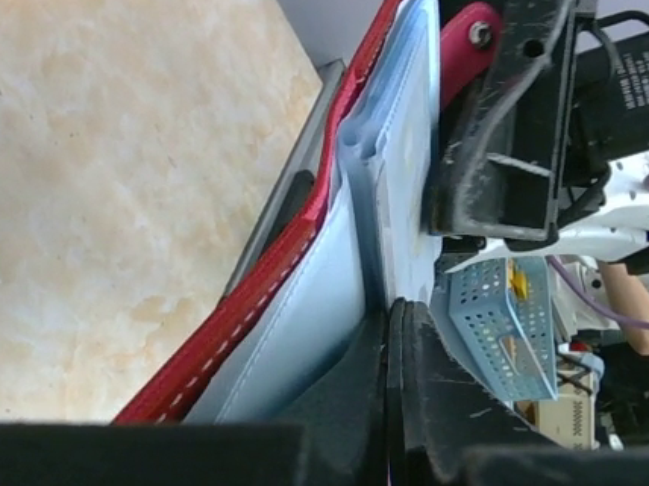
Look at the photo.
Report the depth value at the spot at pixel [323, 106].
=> 68.2 cm.
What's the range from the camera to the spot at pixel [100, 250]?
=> 37.4 cm.
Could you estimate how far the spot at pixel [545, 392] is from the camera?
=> 87.0 cm.
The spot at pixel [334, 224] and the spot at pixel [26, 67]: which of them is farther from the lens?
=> The spot at pixel [26, 67].
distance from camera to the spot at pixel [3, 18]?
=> 35.8 cm.
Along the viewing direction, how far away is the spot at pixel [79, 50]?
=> 40.0 cm.
